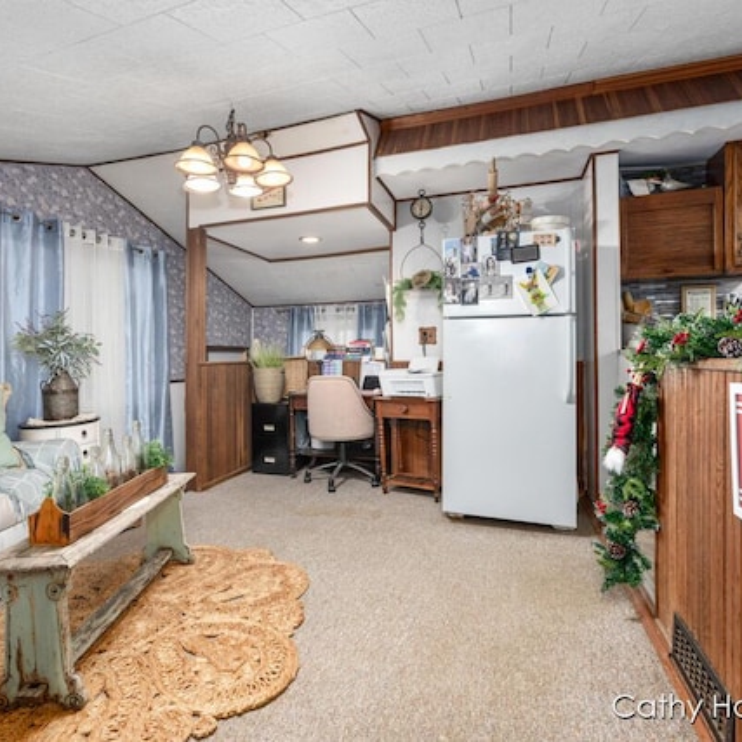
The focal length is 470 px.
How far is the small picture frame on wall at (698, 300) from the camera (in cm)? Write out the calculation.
Endpoints: (680, 300), (717, 300)
Physical size: about 24.0 cm
Size in the image = 717 - 680 = 37 px
Distance = focal length * physical size / size in the image = 470 * 24.0 / 37 = 304.9 cm
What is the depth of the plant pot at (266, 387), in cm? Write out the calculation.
Endpoints: (268, 367), (268, 403)
Physical size: about 33.5 cm
Size in the image = 403 - 367 = 36 px
Distance = focal length * physical size / size in the image = 470 * 33.5 / 36 = 437.4 cm
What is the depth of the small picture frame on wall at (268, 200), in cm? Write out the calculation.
Endpoints: (250, 201), (287, 196)
Physical size: about 27.0 cm
Size in the image = sqrt((287 - 250)^2 + (201 - 196)^2) = 37 px
Distance = focal length * physical size / size in the image = 470 * 27.0 / 37 = 343.0 cm
